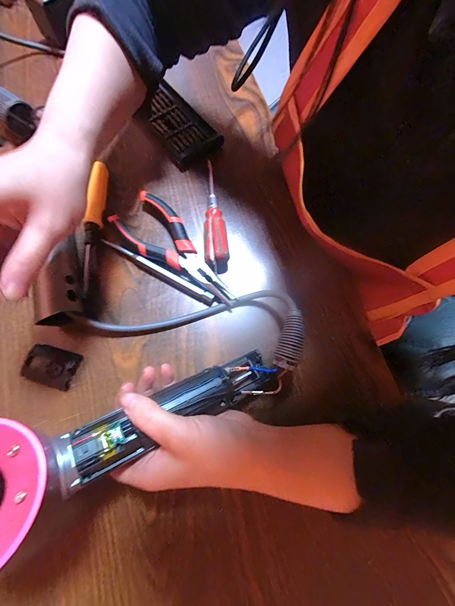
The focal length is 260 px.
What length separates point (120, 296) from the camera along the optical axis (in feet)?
0.89

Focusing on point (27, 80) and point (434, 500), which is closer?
point (434, 500)

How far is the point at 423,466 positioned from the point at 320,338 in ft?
0.44

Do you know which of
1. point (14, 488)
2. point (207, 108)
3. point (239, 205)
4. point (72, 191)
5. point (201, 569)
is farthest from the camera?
point (207, 108)

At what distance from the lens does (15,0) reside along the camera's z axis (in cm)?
39.7

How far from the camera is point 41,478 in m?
0.14

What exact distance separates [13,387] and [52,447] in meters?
0.11

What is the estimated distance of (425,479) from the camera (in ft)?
0.70

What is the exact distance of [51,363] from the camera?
234 millimetres

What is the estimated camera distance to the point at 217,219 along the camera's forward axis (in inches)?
10.98

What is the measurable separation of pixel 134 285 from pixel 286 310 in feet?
0.52

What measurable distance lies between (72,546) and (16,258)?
8.68 inches

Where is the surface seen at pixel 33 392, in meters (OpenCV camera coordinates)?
(-0.176, 0.081, 0.238)

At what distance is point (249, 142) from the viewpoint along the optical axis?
337mm

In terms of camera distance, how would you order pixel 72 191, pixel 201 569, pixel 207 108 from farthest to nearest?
pixel 207 108, pixel 201 569, pixel 72 191

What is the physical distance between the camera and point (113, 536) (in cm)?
20.7

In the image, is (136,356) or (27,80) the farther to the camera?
(27,80)

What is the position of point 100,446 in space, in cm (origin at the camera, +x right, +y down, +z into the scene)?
(-8.3, 9.3, 17.1)

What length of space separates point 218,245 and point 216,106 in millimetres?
223

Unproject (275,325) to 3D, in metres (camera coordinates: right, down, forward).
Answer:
(0.049, 0.023, 0.265)

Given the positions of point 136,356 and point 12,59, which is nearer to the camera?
point 136,356

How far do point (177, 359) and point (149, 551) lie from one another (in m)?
0.15

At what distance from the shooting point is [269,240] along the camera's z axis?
0.29 m
